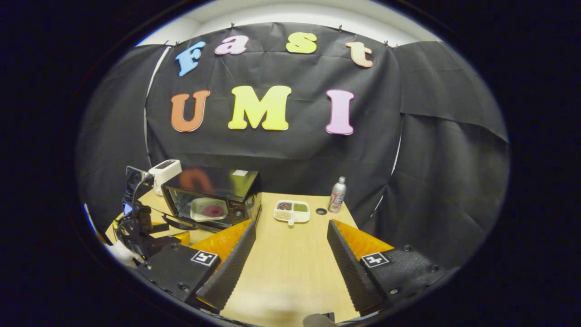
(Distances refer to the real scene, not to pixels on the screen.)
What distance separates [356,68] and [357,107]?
12.27 inches

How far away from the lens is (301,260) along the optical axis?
1.254 ft

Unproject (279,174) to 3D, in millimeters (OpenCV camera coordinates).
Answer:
(-69, 48, 828)

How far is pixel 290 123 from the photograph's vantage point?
2.433 feet

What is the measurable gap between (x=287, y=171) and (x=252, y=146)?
25.4 centimetres

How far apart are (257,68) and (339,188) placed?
0.87 meters

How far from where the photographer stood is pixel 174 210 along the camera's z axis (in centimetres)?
40.8

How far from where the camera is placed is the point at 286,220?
0.57 metres

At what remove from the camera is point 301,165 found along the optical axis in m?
0.81

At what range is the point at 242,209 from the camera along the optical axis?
389 mm

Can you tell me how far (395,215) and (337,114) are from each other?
30.71 inches

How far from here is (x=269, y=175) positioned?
83.1cm

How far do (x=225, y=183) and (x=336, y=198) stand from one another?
48.6 centimetres

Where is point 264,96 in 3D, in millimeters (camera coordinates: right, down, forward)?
(-148, -435, 698)

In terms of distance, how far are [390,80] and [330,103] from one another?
51.9 cm

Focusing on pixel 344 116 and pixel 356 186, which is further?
pixel 356 186

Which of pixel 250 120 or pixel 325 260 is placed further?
pixel 250 120

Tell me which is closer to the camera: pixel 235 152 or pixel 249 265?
pixel 249 265

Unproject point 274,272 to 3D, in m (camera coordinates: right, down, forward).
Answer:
(-0.050, 0.362, 0.322)

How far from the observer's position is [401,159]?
2.279ft

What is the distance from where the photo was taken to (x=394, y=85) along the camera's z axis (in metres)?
0.61
